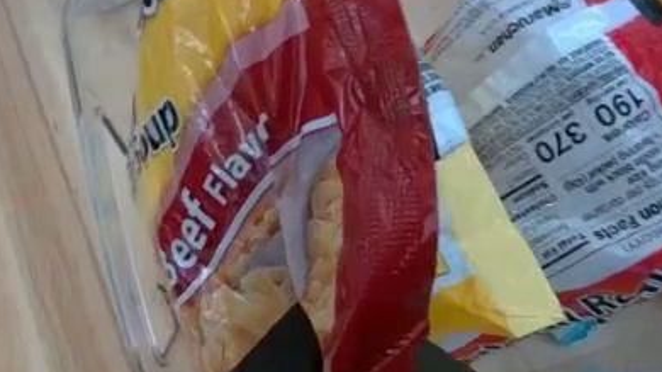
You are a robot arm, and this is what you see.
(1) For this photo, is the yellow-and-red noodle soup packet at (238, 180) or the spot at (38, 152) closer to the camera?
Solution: the yellow-and-red noodle soup packet at (238, 180)
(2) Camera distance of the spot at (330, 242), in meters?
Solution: 0.082 meters
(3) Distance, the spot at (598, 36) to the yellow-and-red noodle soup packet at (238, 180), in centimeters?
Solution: 10.4 centimeters
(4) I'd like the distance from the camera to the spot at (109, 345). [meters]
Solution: 0.226 meters
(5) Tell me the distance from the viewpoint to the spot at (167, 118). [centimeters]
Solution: 10.5 centimeters
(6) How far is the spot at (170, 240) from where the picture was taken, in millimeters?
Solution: 110 millimeters
